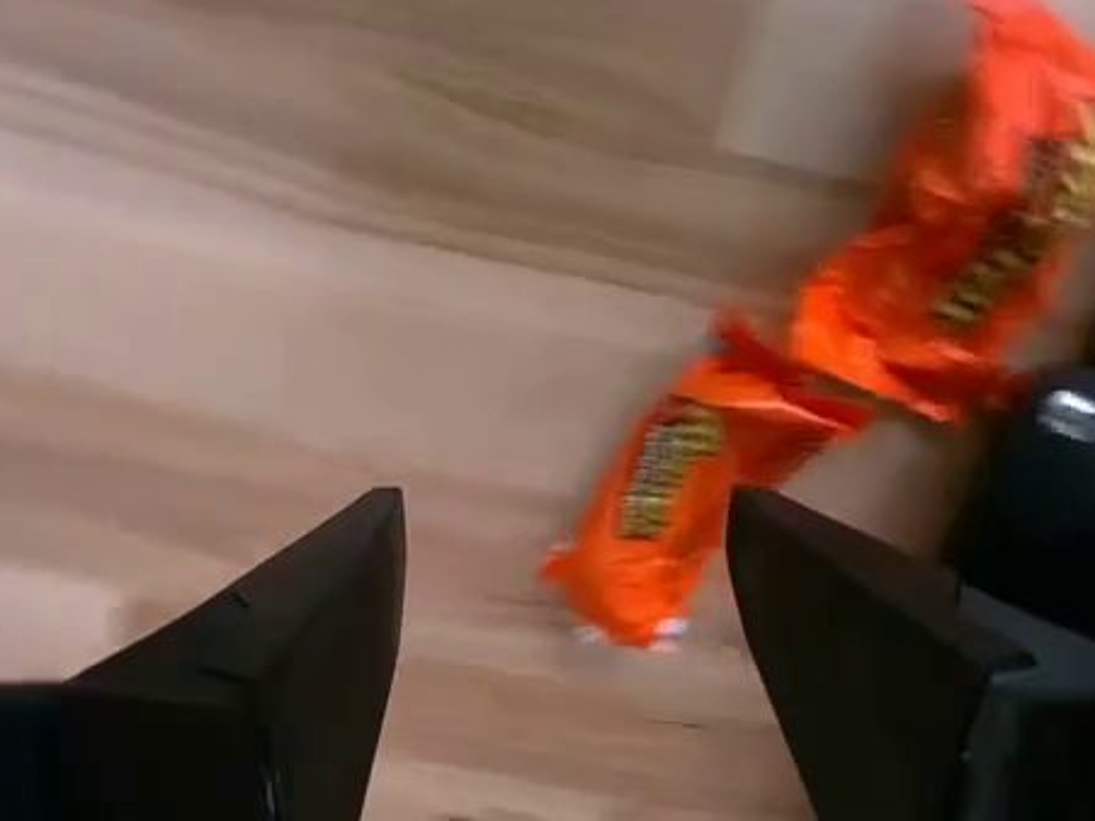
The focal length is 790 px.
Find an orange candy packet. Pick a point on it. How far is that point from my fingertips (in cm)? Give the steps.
Where the fingertips would meet: pixel (579, 518), depth ≈ 10.9 cm
Orange candy packet: pixel (928, 295), depth ≈ 15.2 cm
Ahead = object depth − fingertip depth = 15.2 − 10.9 = 4.3 cm
Right of the fingertips ≈ 7.2 cm
Down from the fingertips ≈ -3.6 cm
Distance = √(ahead² + right² + down²) = √(4.3² + 7.2² + (-3.6)²) = 9.1 cm
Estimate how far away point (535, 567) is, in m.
0.190
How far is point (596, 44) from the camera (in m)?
0.155
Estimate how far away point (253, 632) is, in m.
0.065
